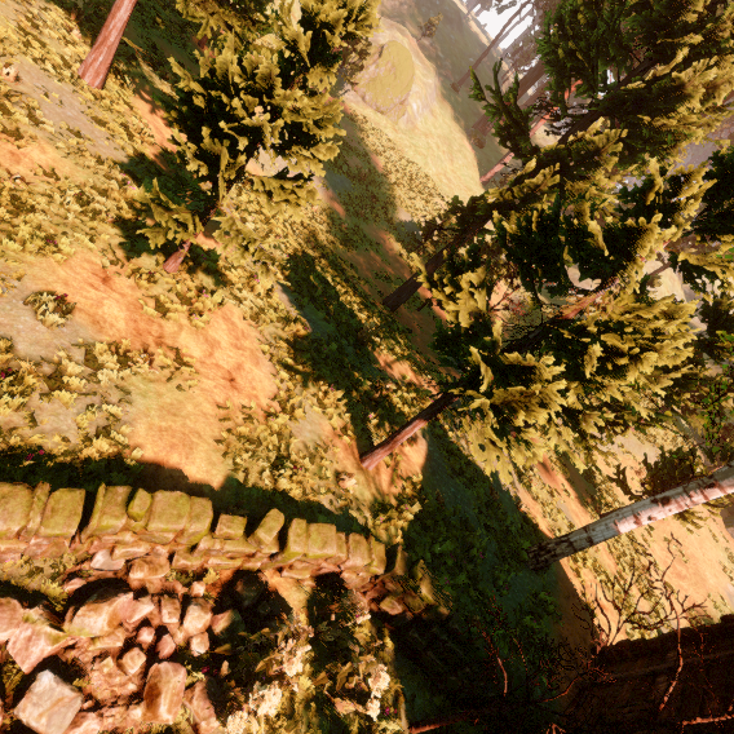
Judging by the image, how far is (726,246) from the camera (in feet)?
21.2

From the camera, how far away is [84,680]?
4042mm

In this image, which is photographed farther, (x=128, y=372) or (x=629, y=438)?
(x=629, y=438)

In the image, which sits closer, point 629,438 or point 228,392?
point 228,392

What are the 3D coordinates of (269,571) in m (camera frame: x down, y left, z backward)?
(3.14, 1.51, -6.40)

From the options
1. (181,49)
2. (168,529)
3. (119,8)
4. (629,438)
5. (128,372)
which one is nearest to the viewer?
(168,529)

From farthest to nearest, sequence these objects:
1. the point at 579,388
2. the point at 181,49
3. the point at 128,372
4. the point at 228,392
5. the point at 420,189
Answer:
the point at 420,189, the point at 181,49, the point at 228,392, the point at 579,388, the point at 128,372

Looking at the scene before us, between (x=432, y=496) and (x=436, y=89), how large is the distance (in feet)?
164

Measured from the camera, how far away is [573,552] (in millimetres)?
11596

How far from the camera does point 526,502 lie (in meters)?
14.7

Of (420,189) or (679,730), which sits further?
(420,189)

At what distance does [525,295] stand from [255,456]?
111 feet

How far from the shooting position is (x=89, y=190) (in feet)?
28.1

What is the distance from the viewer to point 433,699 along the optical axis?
7154mm

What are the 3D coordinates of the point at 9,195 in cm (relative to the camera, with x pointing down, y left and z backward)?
(-309, 645, -714)

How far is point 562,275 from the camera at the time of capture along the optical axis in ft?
22.8

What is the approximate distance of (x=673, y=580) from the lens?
20568 millimetres

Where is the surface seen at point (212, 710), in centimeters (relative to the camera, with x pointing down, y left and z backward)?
(386, 175, -470)

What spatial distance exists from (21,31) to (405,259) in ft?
64.8

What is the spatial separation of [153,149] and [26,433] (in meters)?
10.1

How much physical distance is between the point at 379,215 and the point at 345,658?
25.5 meters

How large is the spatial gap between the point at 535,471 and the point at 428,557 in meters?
9.46

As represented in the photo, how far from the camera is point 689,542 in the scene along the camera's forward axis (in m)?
23.1
